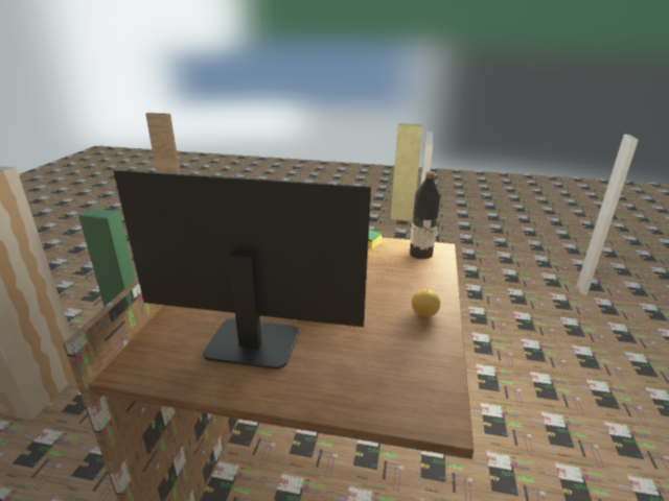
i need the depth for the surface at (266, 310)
Somewhere near 1.111 m.
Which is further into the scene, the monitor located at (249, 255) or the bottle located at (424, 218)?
That's the bottle.
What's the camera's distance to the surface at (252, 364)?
Looks like 1.093 m.
